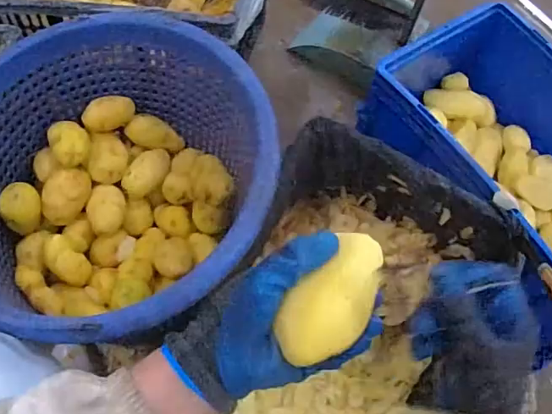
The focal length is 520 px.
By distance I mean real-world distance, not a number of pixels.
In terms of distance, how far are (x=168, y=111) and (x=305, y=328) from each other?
1.886ft

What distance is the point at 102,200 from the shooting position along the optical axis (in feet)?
2.54

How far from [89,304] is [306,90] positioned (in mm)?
659

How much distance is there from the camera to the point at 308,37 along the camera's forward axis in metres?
1.17

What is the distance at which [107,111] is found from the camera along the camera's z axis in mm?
784

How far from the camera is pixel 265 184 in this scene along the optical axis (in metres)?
0.60

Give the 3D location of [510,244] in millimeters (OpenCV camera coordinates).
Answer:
(334, 42, 691)

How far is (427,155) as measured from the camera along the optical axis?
0.82 m

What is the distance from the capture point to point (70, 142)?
29.23 inches

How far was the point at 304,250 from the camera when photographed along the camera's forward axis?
0.36 metres

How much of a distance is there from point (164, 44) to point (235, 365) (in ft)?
1.72

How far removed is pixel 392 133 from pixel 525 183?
14.15 inches

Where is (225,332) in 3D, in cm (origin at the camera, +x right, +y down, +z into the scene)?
(-3.3, 8.2, 33.4)

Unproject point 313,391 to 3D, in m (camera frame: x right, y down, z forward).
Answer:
(0.052, 0.250, 0.678)

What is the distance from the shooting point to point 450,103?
1076 millimetres

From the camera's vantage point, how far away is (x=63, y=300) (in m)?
0.69
